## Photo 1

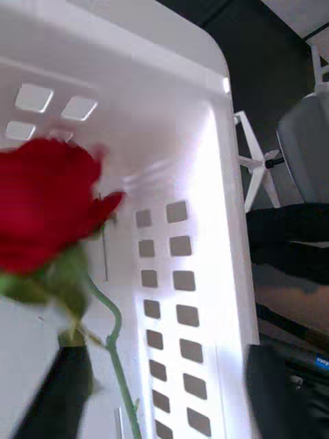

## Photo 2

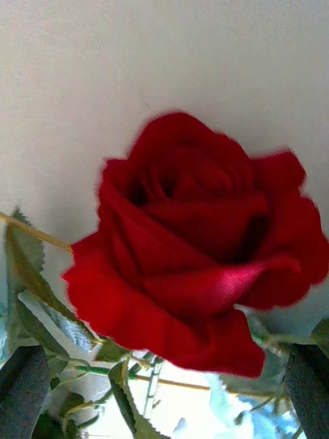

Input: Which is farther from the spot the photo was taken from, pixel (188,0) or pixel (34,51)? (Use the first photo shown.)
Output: Pixel (188,0), it's more distant.
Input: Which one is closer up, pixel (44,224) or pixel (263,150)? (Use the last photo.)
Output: Pixel (263,150), by the look of it.
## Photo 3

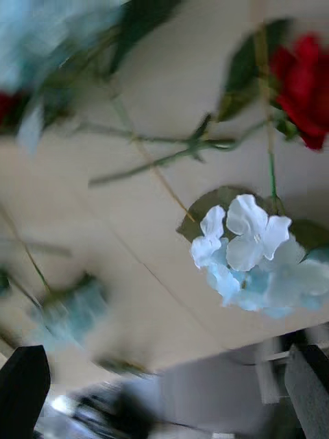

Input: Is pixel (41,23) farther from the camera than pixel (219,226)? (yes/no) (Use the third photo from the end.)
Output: no
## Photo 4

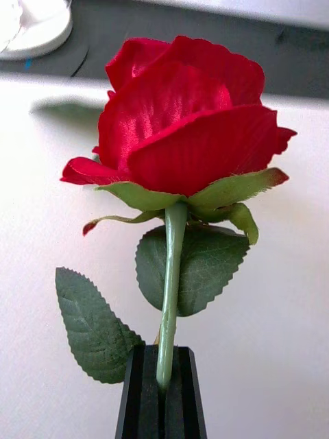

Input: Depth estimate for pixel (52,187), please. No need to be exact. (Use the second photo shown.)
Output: It's roughly 14 cm from the lens.
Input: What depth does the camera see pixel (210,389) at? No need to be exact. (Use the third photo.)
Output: Depth: 176 cm.
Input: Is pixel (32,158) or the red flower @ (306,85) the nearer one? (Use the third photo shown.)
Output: It looks like the red flower @ (306,85) is nearer.
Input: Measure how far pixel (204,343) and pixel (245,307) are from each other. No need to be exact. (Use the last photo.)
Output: Best guess: 3 cm.
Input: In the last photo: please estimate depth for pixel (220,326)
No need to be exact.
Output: It's roughly 16 cm from the lens.
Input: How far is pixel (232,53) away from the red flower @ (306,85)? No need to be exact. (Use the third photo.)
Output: Around 7 cm, point to point.
